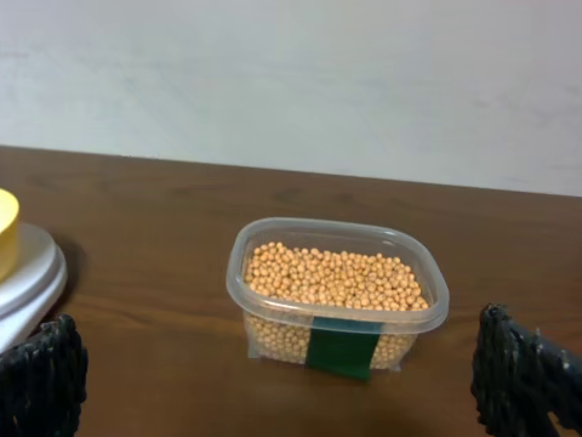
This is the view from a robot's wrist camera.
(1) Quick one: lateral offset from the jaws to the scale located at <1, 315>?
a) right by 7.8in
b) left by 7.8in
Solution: b
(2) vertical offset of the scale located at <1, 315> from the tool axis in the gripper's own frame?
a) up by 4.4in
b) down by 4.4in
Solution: b
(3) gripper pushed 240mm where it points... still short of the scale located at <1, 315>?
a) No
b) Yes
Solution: a
